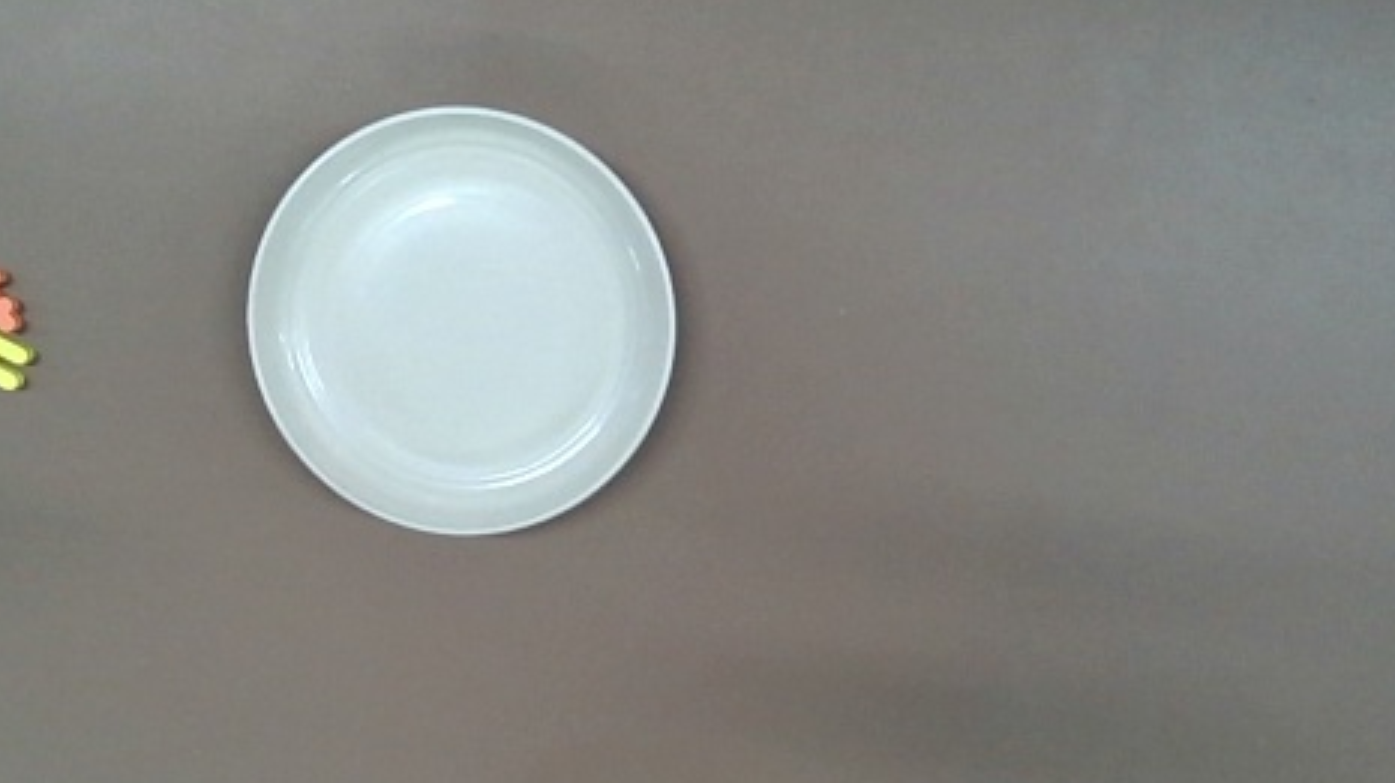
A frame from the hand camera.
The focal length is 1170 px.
**What's the actual width across the beige plate? Tell me briefly.**
Something like 20.0 centimeters.

**What's the distance from my viewpoint to the beige plate? Tell me briefly.**
Roughly 55.7 centimeters.

